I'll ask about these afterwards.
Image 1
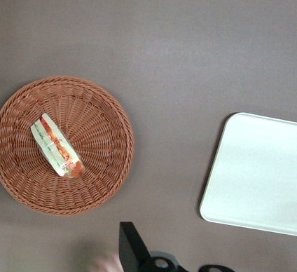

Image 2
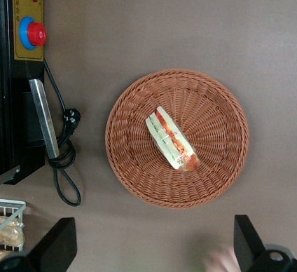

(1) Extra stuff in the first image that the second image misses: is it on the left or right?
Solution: right
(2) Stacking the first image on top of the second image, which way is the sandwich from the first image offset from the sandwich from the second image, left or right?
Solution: left
